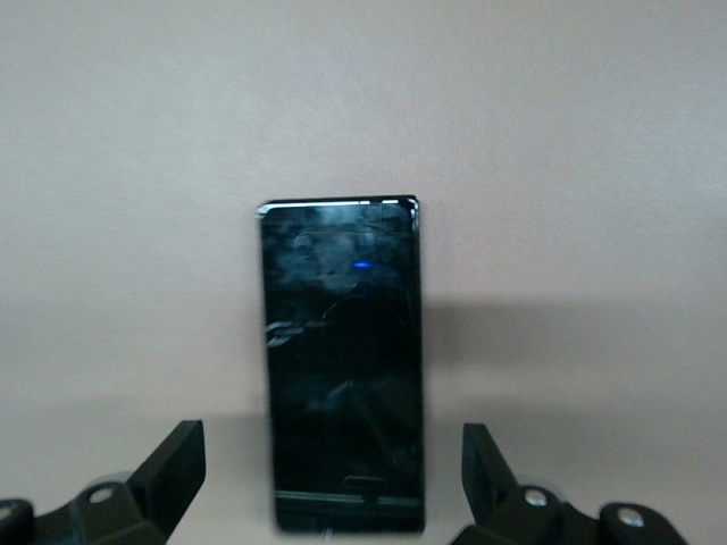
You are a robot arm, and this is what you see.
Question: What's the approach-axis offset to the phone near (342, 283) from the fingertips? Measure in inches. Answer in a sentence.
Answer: Counting only the direction the gripper points, the phone near (342, 283) is ahead of the jaw tips by 1.5 in.

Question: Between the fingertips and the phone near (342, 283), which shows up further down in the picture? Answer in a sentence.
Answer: The fingertips are further down in the picture.

